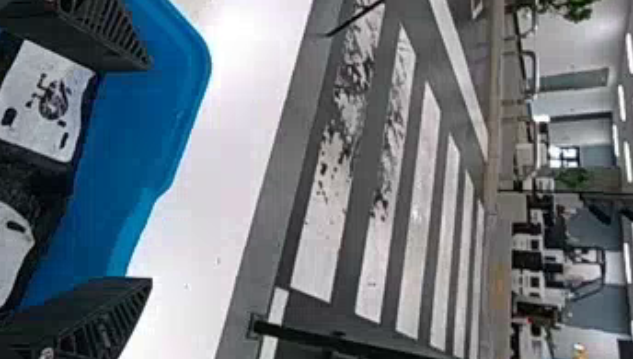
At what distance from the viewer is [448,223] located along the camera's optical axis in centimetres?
431.6

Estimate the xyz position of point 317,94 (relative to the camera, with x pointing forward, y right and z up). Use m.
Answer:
(2.058, 0.002, 0.438)

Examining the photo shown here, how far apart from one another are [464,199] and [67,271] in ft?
17.161

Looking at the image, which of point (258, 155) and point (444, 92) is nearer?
point (258, 155)

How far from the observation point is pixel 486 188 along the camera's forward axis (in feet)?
20.817

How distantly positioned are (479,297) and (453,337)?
59.76 inches

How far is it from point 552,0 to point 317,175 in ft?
26.566

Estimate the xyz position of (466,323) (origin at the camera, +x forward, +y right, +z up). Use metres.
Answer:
(4.942, 1.798, -1.731)

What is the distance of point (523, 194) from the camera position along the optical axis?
6.395 m

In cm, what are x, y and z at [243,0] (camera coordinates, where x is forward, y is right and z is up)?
(45.2, -8.4, 20.7)

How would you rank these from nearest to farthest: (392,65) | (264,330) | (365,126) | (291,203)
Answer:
(264,330) → (291,203) → (365,126) → (392,65)

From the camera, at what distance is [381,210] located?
2763 millimetres

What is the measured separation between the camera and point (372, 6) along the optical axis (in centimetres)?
193.2

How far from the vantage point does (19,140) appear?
21.7 centimetres

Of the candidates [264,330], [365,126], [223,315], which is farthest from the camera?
[365,126]

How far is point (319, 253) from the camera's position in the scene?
2.046 m

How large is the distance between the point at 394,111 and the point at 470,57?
10.899 feet

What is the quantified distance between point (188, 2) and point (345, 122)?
1971 mm

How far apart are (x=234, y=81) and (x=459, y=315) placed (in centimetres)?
482.1

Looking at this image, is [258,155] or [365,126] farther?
[365,126]

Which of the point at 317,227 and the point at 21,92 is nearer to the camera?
the point at 21,92

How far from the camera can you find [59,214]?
10.39 inches

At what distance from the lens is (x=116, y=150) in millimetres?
279
